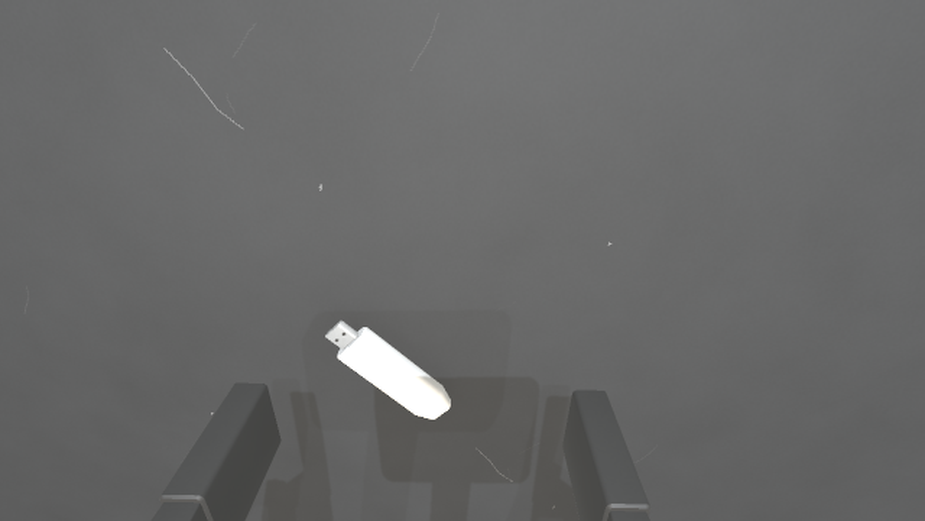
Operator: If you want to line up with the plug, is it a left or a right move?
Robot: left
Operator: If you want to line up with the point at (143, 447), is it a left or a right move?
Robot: left
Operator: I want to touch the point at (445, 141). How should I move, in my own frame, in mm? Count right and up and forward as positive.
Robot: 7, 68, 25
